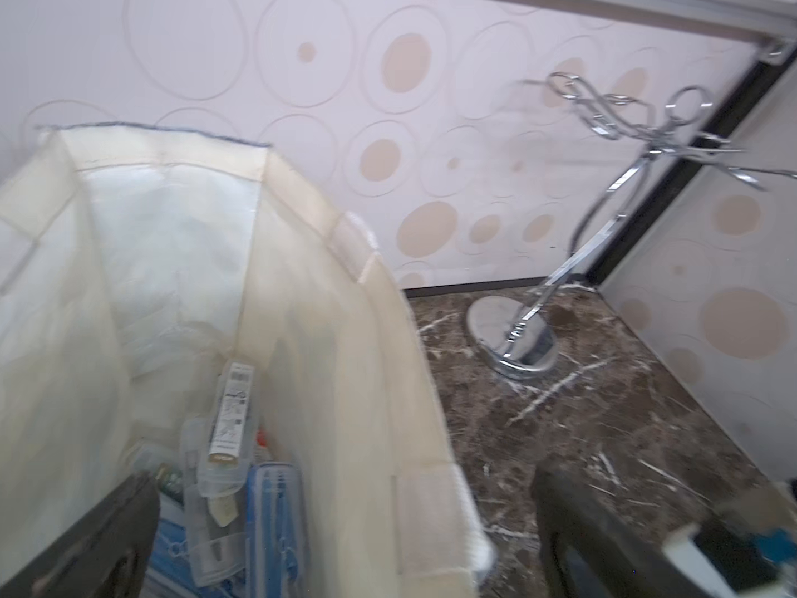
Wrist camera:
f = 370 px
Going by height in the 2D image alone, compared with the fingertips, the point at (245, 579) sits lower.
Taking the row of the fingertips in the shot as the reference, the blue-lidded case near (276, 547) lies below it.
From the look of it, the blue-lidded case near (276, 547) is 29.8 centimetres from the camera.
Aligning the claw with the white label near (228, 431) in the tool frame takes 10.6 centimetres left and 18.3 centimetres down.
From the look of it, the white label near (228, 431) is 34.2 centimetres from the camera.
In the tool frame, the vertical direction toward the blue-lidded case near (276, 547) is down.
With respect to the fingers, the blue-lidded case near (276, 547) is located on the left.
